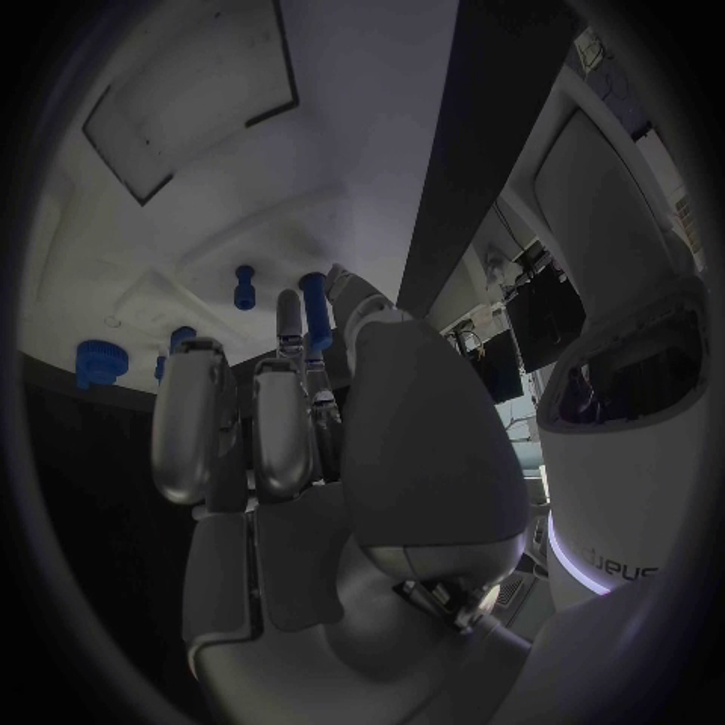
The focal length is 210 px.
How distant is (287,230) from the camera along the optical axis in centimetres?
10.2

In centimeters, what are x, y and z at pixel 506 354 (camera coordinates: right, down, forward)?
(87.7, -3.5, 100.6)

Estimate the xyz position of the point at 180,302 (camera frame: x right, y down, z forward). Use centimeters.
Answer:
(-12.9, -3.4, 11.2)

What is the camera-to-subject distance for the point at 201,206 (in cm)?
7.1

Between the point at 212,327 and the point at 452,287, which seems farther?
the point at 452,287

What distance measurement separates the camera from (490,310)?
3.340ft

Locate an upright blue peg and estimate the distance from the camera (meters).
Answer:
(314,313), 0.134 meters

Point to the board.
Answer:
(182, 136)

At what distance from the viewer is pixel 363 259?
15.1cm

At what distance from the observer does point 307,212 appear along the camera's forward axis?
9.7 cm

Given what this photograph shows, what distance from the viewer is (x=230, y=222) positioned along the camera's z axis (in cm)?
8.5

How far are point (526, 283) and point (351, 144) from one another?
3.583 feet

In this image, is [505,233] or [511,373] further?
[511,373]

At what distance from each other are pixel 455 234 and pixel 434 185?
0.205ft

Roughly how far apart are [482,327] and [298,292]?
124.6 centimetres

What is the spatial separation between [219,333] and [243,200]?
11.9cm

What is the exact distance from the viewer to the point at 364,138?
0.241ft

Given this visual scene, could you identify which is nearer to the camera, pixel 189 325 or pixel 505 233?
pixel 189 325

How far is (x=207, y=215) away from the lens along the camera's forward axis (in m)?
0.077
